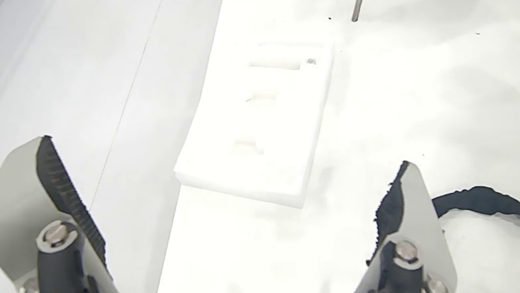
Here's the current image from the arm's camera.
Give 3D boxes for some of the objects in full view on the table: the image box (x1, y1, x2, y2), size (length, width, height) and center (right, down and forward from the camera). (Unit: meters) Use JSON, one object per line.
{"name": "white foam tray", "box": [175, 39, 334, 208], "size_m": [0.292, 0.204, 0.039], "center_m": [0.000, -0.052, 0.531]}

